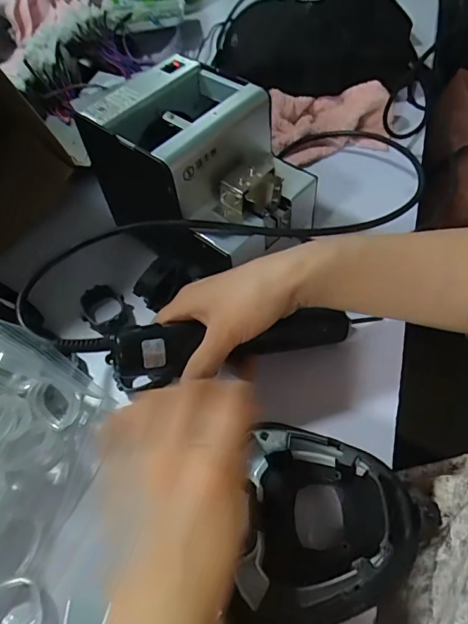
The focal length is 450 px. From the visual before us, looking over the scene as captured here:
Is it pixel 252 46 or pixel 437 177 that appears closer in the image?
pixel 252 46

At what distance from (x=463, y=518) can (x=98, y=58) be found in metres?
0.698

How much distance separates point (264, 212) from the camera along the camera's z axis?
40.6cm

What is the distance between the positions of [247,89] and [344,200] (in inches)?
7.04

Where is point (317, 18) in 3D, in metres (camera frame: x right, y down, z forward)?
(0.109, -0.381, 0.588)

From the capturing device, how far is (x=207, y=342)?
334 millimetres

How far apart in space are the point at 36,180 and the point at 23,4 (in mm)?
426

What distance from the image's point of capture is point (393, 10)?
58.9 centimetres

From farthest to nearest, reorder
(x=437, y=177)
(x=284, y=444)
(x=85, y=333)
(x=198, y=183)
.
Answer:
(x=437, y=177) → (x=85, y=333) → (x=198, y=183) → (x=284, y=444)

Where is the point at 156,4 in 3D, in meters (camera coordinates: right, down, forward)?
(-0.133, -0.529, 0.780)

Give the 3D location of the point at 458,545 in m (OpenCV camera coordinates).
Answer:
(0.147, 0.153, 0.297)

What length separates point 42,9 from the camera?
2.451 ft

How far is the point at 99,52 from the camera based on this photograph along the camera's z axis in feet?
2.131

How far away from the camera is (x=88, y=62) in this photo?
646mm

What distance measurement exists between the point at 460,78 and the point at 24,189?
79.4 centimetres

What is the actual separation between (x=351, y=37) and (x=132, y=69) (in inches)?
11.87

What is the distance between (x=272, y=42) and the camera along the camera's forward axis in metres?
0.610

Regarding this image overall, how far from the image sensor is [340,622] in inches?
11.46

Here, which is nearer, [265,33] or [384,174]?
[384,174]

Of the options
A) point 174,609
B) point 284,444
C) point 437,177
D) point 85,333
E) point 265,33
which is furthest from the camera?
point 437,177

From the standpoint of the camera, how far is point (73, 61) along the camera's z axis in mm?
648

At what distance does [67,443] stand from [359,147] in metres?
0.470

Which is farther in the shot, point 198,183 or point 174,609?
point 198,183
